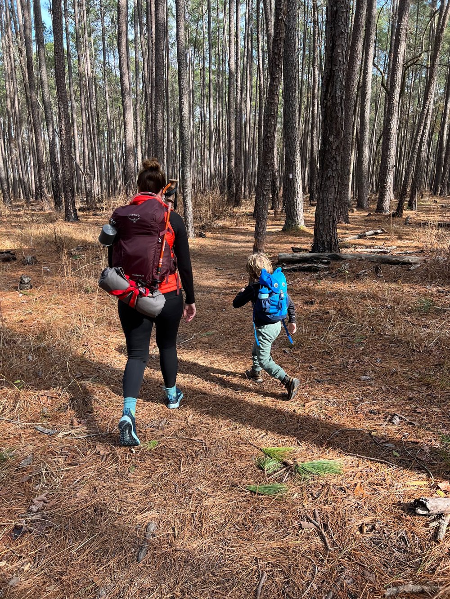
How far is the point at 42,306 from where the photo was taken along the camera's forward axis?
201 inches

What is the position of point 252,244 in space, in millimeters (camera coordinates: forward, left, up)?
(10164, -759, 1530)

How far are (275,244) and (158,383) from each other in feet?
19.7

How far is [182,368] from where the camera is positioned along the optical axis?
3900 mm

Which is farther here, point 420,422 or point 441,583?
point 420,422

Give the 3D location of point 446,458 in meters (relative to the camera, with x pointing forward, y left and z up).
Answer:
(2.32, -1.41, -1.01)

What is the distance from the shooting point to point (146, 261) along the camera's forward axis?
7.97ft

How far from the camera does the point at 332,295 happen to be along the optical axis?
5238 millimetres

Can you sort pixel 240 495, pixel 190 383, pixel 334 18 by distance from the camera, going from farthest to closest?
pixel 334 18 → pixel 190 383 → pixel 240 495

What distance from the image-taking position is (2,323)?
4082mm

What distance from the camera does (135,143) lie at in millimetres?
28469

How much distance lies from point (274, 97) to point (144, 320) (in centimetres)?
410

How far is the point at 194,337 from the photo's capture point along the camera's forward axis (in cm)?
475

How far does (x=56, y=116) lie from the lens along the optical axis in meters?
44.8

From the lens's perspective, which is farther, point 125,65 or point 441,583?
point 125,65

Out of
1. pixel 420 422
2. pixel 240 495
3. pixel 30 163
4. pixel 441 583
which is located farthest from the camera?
pixel 30 163

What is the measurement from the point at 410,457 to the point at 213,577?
1.46m

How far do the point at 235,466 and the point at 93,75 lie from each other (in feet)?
95.8

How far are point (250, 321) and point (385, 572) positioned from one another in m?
3.57

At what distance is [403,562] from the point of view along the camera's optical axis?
1.71 meters

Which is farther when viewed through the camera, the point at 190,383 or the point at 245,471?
the point at 190,383

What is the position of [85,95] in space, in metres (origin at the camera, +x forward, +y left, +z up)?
(23.28, 8.89, 13.02)

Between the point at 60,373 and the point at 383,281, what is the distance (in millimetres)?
4488
